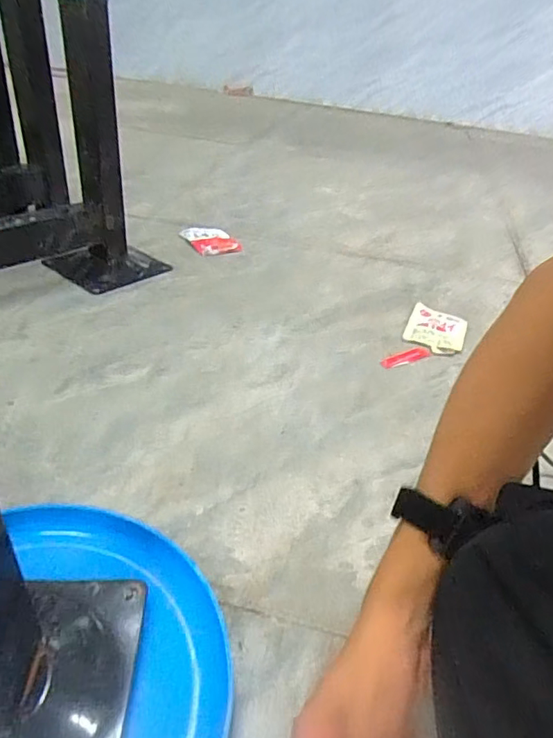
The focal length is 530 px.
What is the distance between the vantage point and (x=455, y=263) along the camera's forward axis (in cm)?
107.4

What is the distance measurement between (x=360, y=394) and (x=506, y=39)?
2277 mm

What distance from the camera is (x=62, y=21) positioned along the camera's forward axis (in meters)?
0.712

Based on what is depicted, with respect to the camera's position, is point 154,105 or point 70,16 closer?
point 70,16

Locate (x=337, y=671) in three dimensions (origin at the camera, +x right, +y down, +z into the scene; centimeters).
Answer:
(3.5, 17.5, 30.3)

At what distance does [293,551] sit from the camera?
470 millimetres

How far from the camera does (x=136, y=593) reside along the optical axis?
40.4 centimetres

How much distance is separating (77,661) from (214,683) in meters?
0.094

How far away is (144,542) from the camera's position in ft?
1.454

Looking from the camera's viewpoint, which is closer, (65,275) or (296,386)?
(296,386)

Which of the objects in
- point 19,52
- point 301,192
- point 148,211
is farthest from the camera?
point 301,192

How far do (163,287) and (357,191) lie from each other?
0.712m

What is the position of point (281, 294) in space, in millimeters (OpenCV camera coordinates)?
(9, -126, 891)

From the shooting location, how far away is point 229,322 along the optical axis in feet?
2.583

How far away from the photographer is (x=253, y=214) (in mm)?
1214

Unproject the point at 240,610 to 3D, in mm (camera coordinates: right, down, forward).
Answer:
(-29, 193, 422)

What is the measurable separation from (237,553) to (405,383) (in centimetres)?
34.8

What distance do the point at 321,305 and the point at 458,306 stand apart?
0.246 meters

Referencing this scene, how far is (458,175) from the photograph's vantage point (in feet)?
5.536

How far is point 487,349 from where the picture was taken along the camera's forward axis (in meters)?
0.333

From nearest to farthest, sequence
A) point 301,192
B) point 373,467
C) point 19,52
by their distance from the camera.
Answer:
point 373,467 < point 19,52 < point 301,192

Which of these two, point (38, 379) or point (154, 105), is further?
point (154, 105)

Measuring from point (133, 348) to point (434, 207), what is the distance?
3.254 ft
